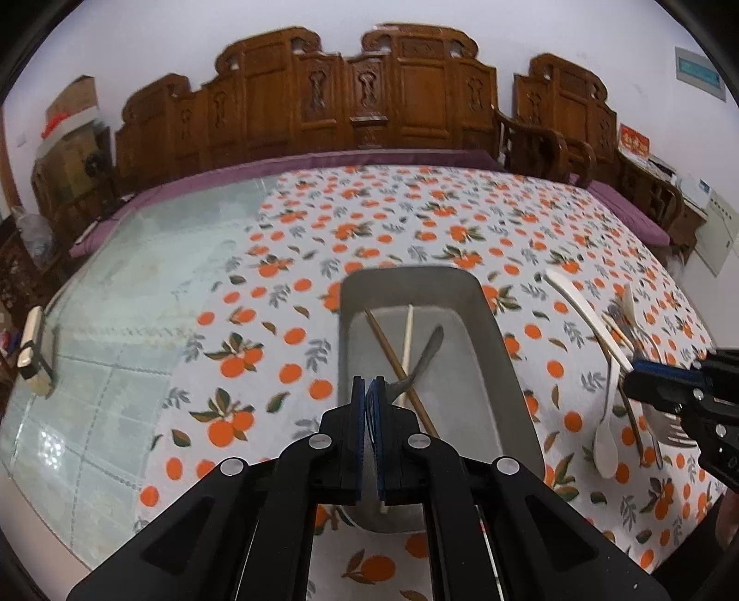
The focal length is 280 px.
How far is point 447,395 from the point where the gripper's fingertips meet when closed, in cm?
11.5

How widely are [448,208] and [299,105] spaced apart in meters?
1.026

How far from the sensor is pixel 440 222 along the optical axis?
0.412 metres

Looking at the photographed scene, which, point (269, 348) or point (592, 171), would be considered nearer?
point (269, 348)

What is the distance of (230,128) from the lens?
1.020 meters

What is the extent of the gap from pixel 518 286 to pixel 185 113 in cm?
161.6

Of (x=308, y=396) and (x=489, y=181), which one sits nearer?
(x=308, y=396)

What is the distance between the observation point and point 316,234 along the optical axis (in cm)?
39.6

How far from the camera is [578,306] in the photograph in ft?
0.416

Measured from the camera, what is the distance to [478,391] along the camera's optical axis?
0.222m

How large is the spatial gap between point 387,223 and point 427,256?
97mm

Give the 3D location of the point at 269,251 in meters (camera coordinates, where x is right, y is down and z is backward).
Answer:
(-0.139, -0.088, -0.374)

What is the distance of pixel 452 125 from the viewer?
1.022m

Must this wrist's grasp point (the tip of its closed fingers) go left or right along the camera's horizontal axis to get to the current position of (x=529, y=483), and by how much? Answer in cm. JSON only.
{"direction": "right", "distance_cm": 4.2}

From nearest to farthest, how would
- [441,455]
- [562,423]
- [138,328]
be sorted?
[441,455] → [562,423] → [138,328]

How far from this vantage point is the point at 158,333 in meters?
0.284

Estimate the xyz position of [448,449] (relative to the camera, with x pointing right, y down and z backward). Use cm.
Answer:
(2.3, 4.0, -7.5)

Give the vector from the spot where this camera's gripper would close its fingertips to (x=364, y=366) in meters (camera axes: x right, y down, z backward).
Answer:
(-0.004, 0.009, -0.110)

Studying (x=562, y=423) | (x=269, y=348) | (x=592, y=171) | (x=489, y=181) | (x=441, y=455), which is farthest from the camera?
(x=592, y=171)

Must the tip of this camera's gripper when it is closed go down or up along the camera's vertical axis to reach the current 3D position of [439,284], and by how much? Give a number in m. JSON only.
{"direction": "up", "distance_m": 0.063}

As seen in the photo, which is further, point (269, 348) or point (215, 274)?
point (215, 274)

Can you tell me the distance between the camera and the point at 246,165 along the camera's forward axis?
107.2cm

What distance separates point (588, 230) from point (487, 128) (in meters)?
0.911

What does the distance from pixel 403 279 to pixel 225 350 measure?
0.621 ft

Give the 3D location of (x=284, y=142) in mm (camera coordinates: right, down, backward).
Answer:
(-381, -780, -1077)

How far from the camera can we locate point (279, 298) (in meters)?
0.307

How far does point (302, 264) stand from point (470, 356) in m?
0.227
